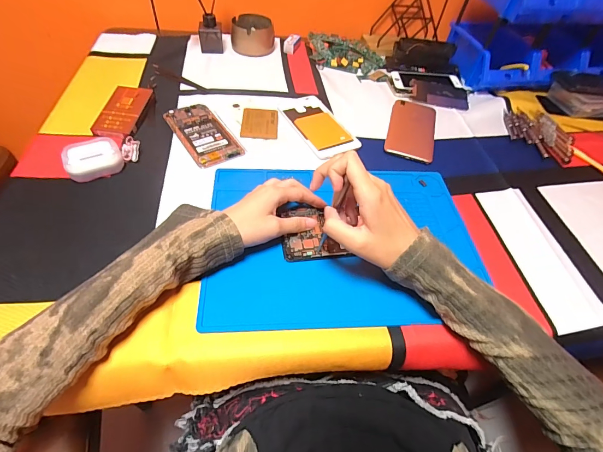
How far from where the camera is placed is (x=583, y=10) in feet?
1.856

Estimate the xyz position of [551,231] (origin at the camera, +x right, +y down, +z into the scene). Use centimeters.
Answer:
(33.0, 0.7, 44.0)

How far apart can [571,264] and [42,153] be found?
677 mm

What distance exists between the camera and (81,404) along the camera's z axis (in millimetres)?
297

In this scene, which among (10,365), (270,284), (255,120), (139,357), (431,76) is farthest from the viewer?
(431,76)

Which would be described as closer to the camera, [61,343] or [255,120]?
[61,343]

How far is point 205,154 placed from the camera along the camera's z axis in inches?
18.52

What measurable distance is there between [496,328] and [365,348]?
119 mm

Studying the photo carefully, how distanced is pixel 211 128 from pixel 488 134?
46.1 centimetres

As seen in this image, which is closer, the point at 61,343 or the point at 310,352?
the point at 61,343

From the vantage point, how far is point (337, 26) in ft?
2.506

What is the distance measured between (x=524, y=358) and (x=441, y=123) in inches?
15.88

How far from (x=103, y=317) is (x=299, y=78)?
0.529m

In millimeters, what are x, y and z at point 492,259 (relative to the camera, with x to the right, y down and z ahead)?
(243, 42, 424)

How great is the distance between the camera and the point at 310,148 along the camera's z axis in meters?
0.499

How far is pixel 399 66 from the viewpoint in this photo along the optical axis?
2.243 feet

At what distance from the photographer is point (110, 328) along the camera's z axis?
0.278m

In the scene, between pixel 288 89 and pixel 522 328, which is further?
pixel 288 89

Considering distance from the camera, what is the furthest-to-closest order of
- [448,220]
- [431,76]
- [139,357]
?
[431,76] → [448,220] → [139,357]

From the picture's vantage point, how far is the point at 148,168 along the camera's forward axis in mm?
447

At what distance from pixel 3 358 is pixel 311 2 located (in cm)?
81.5

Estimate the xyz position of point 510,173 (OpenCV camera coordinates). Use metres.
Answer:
(0.318, -0.080, 0.508)

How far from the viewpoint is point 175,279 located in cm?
31.4
